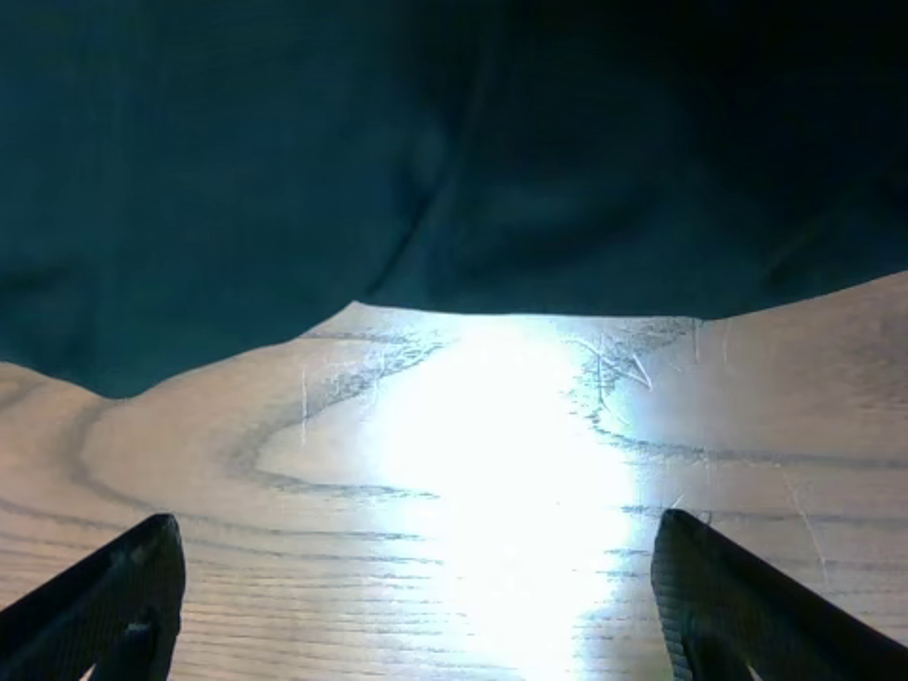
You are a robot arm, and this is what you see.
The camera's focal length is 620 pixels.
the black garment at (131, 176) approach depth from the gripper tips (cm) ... 16
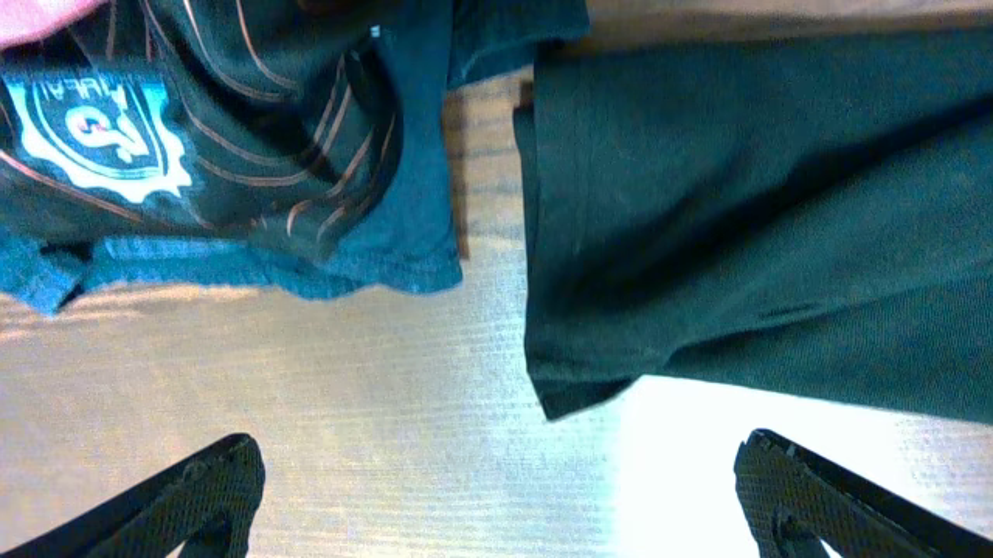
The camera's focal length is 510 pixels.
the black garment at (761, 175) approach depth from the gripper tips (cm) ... 11
